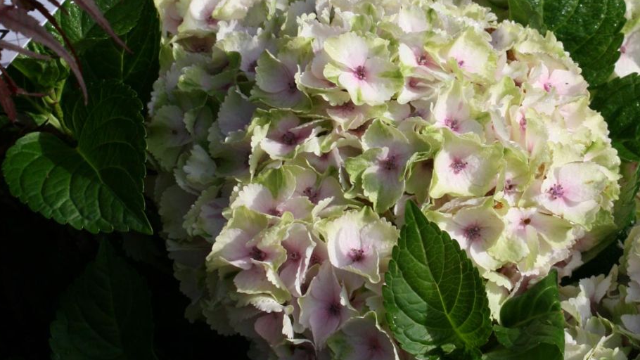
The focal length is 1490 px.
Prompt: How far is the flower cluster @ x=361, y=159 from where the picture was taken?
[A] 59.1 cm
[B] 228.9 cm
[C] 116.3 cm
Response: [A]

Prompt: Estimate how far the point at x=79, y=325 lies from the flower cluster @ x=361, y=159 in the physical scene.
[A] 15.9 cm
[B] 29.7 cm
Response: [A]

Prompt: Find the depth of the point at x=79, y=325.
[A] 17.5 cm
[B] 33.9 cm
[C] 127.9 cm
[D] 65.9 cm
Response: [D]

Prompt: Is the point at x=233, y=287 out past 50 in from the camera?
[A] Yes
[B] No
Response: [B]

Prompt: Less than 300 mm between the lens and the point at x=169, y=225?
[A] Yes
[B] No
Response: [B]

